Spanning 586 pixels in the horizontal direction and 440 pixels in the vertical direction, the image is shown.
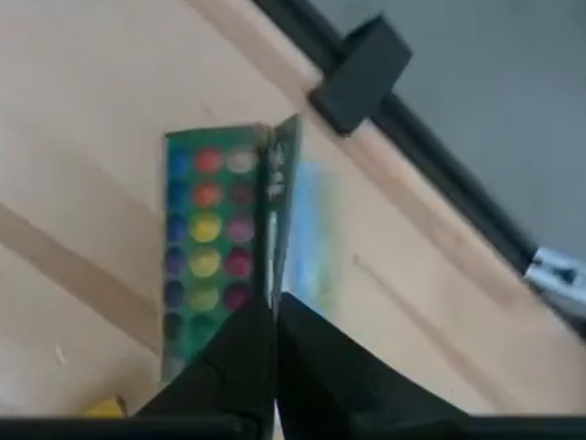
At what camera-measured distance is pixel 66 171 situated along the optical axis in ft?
0.57

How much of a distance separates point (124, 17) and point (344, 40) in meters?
0.10

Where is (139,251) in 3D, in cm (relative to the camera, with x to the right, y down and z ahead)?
(-6.0, 1.2, 18.7)

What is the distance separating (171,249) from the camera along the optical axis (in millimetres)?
121

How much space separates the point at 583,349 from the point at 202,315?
0.908 feet

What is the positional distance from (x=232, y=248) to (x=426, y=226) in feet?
0.53

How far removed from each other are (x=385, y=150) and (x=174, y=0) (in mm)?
119

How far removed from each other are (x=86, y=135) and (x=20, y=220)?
0.04 metres

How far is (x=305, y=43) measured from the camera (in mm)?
227

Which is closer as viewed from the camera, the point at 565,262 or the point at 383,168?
the point at 383,168

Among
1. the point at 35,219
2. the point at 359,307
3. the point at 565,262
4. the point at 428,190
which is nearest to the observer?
the point at 35,219

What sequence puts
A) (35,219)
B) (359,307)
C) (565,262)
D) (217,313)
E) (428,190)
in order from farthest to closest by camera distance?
(565,262) → (428,190) → (359,307) → (35,219) → (217,313)

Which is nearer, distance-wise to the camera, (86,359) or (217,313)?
(217,313)

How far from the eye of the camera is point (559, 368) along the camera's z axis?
300mm

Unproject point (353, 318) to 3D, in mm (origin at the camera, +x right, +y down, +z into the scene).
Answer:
(27, 45, 232)

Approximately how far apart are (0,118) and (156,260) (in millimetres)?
77

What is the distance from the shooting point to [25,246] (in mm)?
167

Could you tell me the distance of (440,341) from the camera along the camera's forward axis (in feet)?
0.84

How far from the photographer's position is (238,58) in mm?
212

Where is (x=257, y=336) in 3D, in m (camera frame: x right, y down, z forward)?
(-0.006, 0.019, 0.082)

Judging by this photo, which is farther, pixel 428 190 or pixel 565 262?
pixel 565 262

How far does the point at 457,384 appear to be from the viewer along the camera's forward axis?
26.2 centimetres

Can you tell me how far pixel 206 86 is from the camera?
20.4 centimetres
